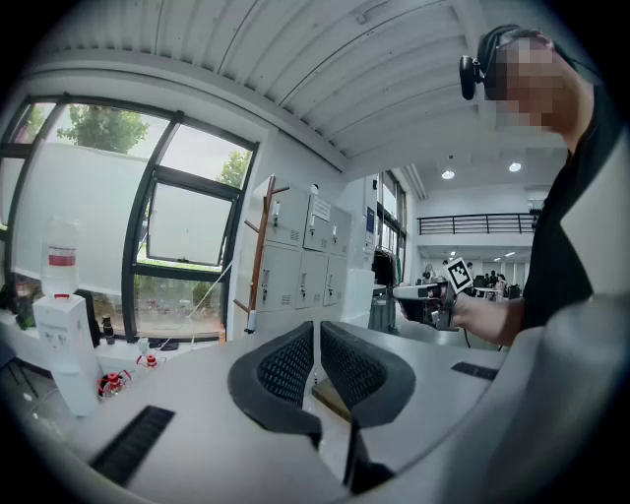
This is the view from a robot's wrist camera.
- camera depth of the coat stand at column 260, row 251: 0.71 m
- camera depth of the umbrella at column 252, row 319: 0.64 m
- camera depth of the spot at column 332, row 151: 1.87 m
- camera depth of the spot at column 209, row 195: 1.30 m
